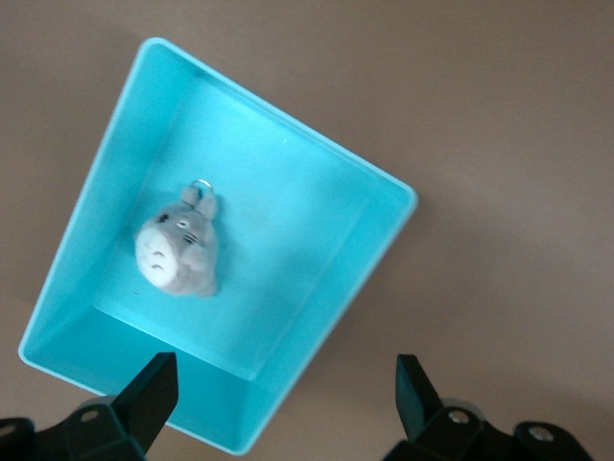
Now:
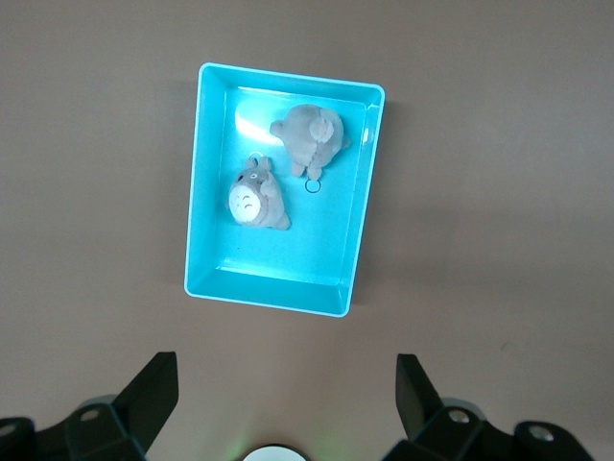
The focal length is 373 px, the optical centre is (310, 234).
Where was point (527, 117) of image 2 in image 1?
[563, 277]
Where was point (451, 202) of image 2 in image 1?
[430, 338]
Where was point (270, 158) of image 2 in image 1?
[220, 198]
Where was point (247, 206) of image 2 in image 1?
[156, 266]
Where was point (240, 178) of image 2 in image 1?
[163, 217]
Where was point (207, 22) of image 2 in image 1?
out of view
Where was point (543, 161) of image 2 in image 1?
[555, 333]
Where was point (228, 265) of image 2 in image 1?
[114, 309]
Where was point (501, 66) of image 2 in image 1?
[565, 205]
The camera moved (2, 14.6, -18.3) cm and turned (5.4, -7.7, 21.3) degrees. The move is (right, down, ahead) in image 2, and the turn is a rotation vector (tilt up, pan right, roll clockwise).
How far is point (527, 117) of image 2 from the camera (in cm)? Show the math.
In image 1: (563, 277)
Lens distortion: small
Without the rotation = (563, 277) rotated by (-5.4, 7.7, -21.3) degrees = (649, 203)
Parallax in x = 649 − 527 = 122 px
Pixels from centre = 649 − 310 = 339 px
Depth = (focal length × move right − pixels from centre × move ahead) / parallax = (373 × 2 − 339 × (-18.3)) / 122 = (746 − (-6203.7)) / 122 = 6949.7 / 122 = 57.0 cm
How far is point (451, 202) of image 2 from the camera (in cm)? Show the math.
In image 1: (430, 338)
Lens distortion: small
Without the rotation = (430, 338) rotated by (-5.4, 7.7, -21.3) degrees = (531, 318)
Parallax in y = 318 − 202 = 116 px
Pixels from centre = 318 − 234 = 84 px
Depth = (focal length × move down − pixels from centre × move ahead) / parallax = (373 × 14.6 − 84 × (-18.3)) / 116 = (5445.8 − (-1537.2)) / 116 = 6983 / 116 = 60.2 cm
